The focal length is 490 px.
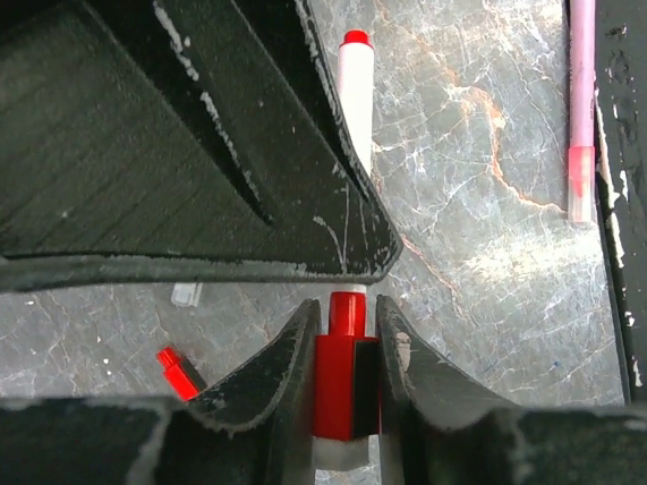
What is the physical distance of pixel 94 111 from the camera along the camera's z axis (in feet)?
0.22

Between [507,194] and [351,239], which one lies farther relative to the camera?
[507,194]

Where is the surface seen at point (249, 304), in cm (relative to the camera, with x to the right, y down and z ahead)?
(-4.1, 3.5, 28.1)

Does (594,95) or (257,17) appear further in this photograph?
(594,95)

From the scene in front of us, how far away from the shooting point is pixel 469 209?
0.26m

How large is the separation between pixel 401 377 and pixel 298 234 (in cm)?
3.3

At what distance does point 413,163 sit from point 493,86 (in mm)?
57

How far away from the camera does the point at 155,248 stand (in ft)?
0.24

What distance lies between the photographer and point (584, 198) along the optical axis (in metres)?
0.24

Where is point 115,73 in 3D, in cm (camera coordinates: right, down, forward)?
(-2.9, -2.3, 6.9)

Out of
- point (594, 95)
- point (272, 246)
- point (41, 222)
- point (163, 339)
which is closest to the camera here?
point (41, 222)

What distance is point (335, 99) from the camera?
0.09 metres

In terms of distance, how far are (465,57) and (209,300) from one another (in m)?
0.19

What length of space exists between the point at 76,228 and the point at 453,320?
23.2 cm

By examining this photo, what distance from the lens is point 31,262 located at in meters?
0.06

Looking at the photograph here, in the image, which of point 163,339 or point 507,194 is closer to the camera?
point 507,194

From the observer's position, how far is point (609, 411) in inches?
1.30

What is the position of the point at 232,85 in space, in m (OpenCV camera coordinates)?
(-0.015, -0.026, 0.083)

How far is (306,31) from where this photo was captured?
0.272 feet

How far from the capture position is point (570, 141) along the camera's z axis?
0.803ft

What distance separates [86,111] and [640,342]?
0.948 feet

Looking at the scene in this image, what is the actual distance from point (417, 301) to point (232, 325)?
0.11m

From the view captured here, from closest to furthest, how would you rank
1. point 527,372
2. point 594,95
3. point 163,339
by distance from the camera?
point 594,95 → point 527,372 → point 163,339
